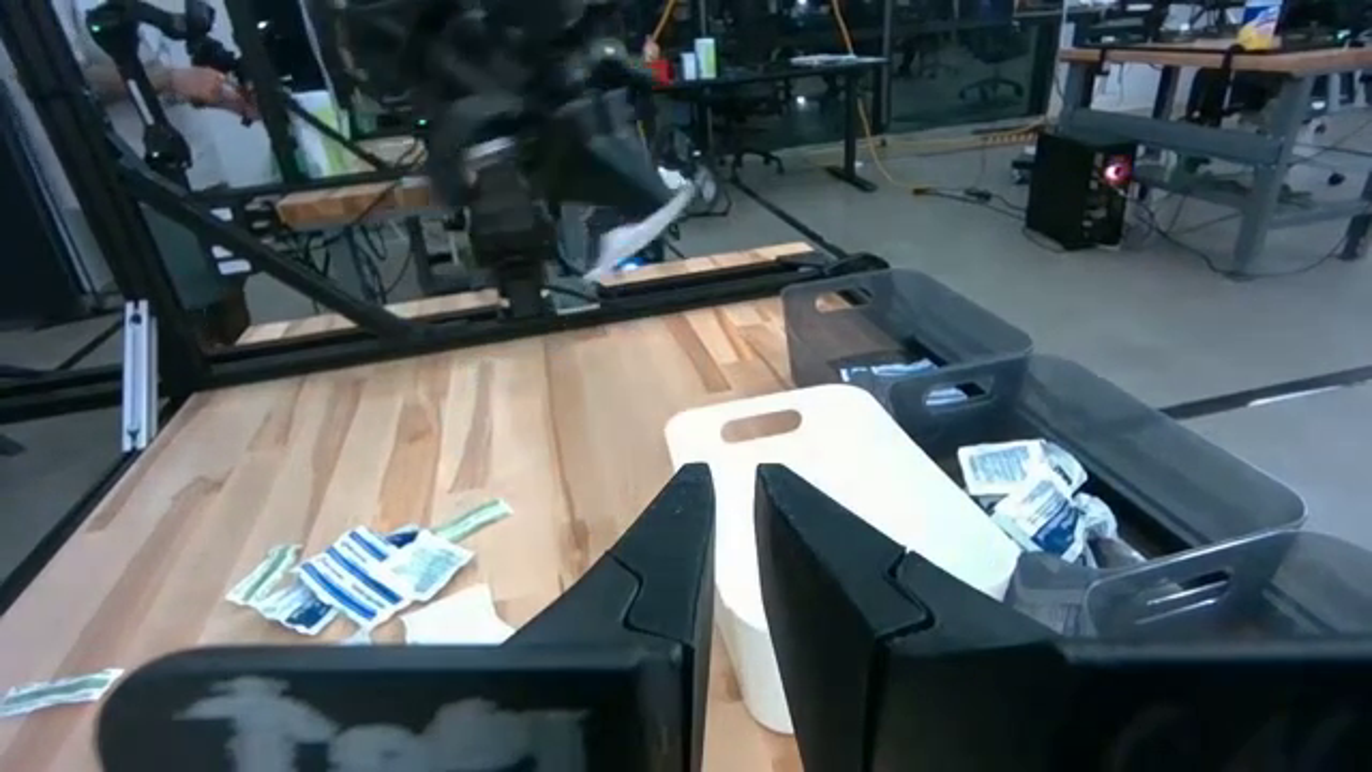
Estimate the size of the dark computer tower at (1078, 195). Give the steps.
True size: about 47.0 cm
Endpoints: (1070, 250), (1087, 137)
Size in the image = sqrt((1087 - 1070)^2 + (250 - 137)^2) = 114 px
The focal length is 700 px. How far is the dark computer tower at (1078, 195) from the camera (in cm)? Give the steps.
Depth = focal length * true size / size in the image = 700 * 47.0 / 114 = 288.6 cm
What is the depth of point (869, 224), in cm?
366.2
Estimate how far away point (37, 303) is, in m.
3.358
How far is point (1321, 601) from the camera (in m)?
0.315
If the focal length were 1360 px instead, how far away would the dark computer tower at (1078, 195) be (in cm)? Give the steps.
Depth = focal length * true size / size in the image = 1360 * 47.0 / 114 = 560.7 cm
